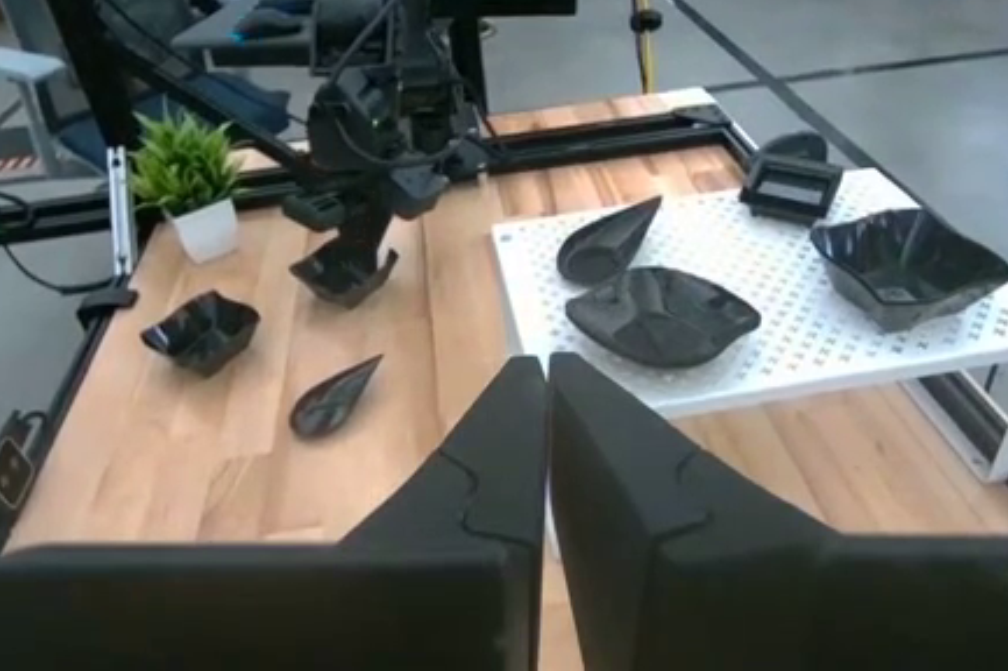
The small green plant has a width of eleven centimetres.
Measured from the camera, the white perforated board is forty-five centimetres away.
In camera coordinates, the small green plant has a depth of seventy-nine centimetres.
